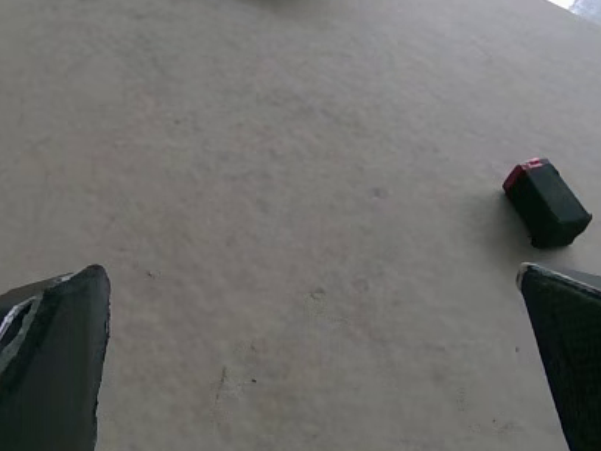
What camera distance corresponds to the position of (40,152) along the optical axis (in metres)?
0.209

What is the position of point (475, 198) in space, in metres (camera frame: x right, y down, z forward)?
(0.064, -0.010, 0.222)

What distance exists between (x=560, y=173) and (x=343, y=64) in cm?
9.9

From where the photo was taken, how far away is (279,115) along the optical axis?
23.5 cm

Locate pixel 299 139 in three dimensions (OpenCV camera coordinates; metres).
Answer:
(-0.001, -0.034, 0.229)

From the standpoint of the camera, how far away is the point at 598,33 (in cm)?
30.5

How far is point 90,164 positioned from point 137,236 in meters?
0.037

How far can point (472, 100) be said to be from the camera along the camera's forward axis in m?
0.256

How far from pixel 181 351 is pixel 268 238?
49 millimetres

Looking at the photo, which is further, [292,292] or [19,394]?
[292,292]

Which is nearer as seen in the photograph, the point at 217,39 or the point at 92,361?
the point at 92,361

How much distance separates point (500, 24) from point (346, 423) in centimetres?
22.1

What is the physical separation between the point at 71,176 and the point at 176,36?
0.087 meters

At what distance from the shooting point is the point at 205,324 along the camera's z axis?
0.181 m

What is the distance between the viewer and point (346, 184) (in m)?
0.218

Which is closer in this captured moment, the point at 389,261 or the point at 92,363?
the point at 92,363

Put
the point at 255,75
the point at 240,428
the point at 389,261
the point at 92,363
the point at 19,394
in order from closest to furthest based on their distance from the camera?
the point at 19,394 → the point at 92,363 → the point at 240,428 → the point at 389,261 → the point at 255,75

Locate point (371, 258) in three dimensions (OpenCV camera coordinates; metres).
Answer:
(0.024, 0.011, 0.201)

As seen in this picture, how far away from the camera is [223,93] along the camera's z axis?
238 mm

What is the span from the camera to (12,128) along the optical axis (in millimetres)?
213

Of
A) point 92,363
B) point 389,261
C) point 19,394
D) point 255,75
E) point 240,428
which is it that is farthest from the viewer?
point 255,75

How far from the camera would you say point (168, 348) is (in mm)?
176

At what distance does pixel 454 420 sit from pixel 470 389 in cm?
1.1
